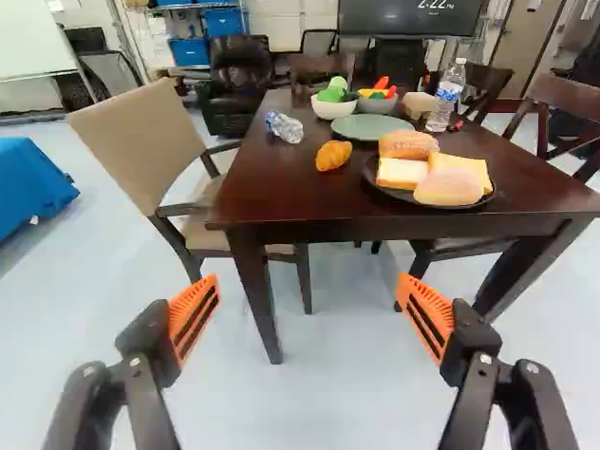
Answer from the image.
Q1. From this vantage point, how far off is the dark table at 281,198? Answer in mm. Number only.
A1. 426

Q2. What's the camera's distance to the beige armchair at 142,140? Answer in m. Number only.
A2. 0.666

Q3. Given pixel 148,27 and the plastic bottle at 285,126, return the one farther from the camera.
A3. pixel 148,27

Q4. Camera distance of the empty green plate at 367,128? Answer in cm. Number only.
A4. 71.2

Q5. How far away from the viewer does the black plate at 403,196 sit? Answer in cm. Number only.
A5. 40.3

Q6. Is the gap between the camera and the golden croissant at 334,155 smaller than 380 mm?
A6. No.

